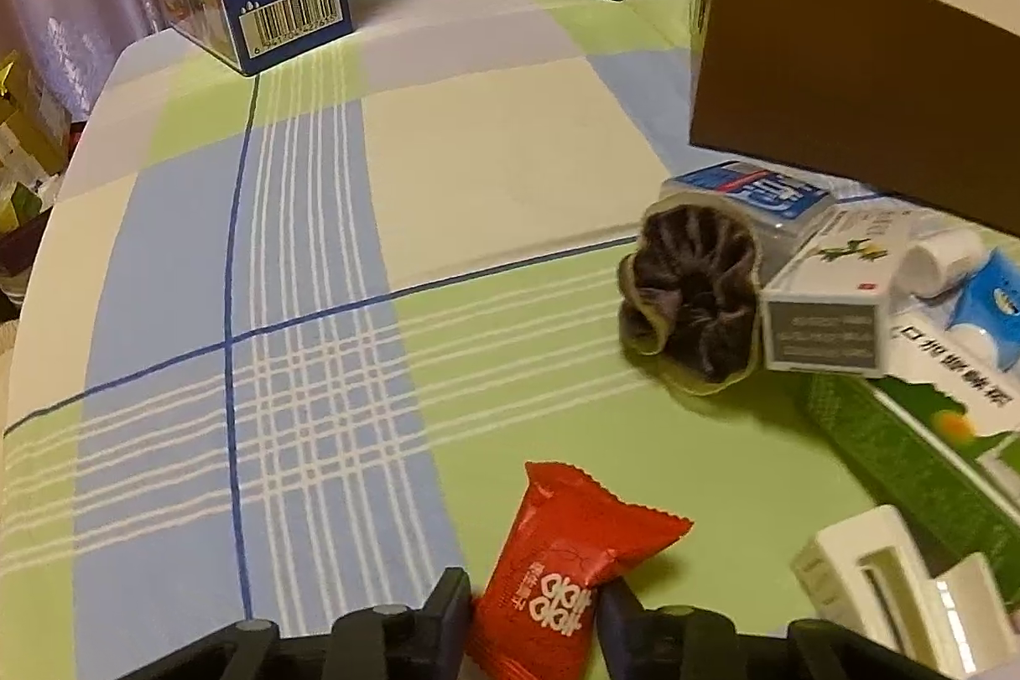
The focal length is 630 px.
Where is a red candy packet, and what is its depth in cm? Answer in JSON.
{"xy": [573, 537], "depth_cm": 14.7}
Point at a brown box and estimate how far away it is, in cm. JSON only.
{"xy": [852, 45], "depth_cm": 22.5}
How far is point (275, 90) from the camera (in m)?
0.34
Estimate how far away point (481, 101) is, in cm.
32.5
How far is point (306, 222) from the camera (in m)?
0.27
